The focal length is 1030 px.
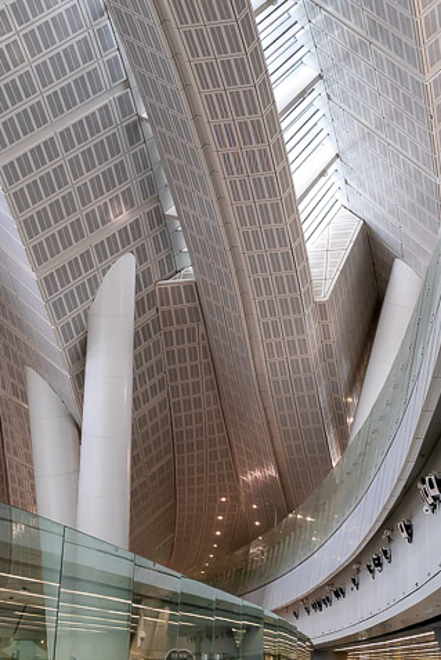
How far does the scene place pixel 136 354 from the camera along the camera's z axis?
3377 centimetres

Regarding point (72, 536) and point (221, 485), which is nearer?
point (72, 536)

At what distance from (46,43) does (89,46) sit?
130 centimetres

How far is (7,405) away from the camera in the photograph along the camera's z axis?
1346 inches

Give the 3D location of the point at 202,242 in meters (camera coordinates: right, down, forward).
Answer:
(-0.50, -2.47, 28.91)

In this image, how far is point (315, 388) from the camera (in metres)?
33.1

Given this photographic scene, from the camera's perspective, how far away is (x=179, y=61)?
23.3 meters

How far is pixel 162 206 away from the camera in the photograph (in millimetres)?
30371

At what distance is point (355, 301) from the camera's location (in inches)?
1482

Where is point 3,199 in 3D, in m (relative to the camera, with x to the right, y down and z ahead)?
(-5.27, -3.18, 25.19)

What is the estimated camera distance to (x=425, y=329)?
33.0ft

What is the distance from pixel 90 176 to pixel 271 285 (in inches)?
242

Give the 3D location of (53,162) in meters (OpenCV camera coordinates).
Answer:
(-4.14, -4.16, 25.53)

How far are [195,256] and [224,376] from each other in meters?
6.72

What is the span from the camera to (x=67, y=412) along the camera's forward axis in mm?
29415

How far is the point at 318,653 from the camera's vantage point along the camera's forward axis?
39.0m

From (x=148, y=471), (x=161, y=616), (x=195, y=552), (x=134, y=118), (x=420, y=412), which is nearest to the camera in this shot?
(x=161, y=616)

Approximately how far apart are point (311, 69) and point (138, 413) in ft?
41.9

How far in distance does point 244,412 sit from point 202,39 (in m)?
16.4

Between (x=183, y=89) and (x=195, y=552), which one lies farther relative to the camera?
(x=195, y=552)

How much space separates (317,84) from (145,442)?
44.8ft

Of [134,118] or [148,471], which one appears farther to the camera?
[148,471]

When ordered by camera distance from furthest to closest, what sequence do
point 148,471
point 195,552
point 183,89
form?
point 195,552 > point 148,471 > point 183,89
